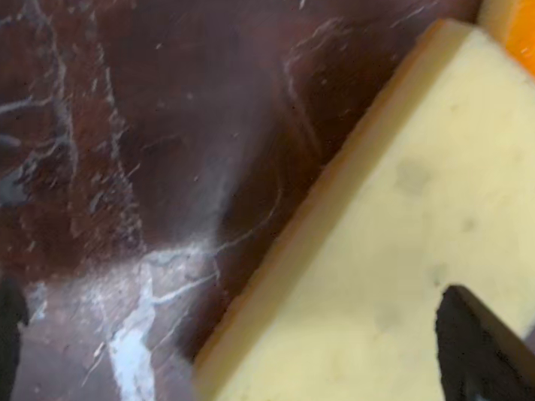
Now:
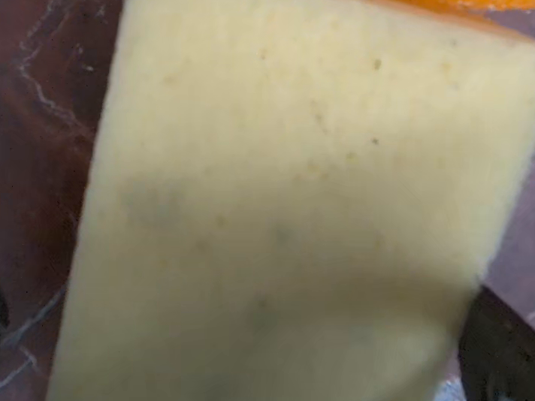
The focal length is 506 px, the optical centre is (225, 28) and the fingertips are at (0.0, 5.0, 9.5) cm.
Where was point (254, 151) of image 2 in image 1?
[477, 167]
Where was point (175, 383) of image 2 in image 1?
[374, 302]
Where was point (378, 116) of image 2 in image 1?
out of view
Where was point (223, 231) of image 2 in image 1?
[441, 211]
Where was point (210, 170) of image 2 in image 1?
[451, 170]
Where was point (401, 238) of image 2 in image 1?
[527, 252]
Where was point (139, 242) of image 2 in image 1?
[395, 200]
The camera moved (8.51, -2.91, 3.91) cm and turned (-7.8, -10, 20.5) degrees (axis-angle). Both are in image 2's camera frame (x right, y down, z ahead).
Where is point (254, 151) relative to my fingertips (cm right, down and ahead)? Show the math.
In image 1: (477, 167)
Lens distortion: small
Without the rotation = (477, 167) rotated by (7.8, 10, -20.5) degrees = (617, -14)
Disparity in x = 617 - 254 = 363 px
Pixels from centre = 617 - 225 = 392 px
Depth = (focal length · move right - pixels from centre · move ahead) / disparity = (506 · 8.51 - 392 · 3.91) / 363 = (4306.06 - 1532.72) / 363 = 2773.34 / 363 = 7.6 cm
Right of the camera ≈ 0.4 cm
Down from the camera ≈ 1.7 cm
From the fingertips = (right, down, depth) - fingertips = (0.4, 1.7, 7.6) - (0.0, 5.0, 9.5) = (0.4, -3.3, -1.9) cm
Would closing now pinch that exact spot? no
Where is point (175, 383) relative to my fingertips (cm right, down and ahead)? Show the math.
In image 1: (374, 302)
Lens distortion: small
Without the rotation = (374, 302) rotated by (7.8, 10, -20.5) degrees = (543, 153)
Disparity in x = 543 - 175 = 368 px
Pixels from centre = 543 - 225 = 318 px
Depth = (focal length · move right - pixels from centre · move ahead) / disparity = (506 · 8.51 - 318 · 3.91) / 368 = (4306.06 - 1243.38) / 368 = 3062.68 / 368 = 8.3 cm
Right of the camera ≈ -0.8 cm
Down from the camera ≈ 5.5 cm
From the fingertips = (right, down, depth) - fingertips = (-0.8, 5.5, 8.3) - (0.0, 5.0, 9.5) = (-0.8, 0.5, -1.2) cm
Would closing now pinch that exact spot? yes
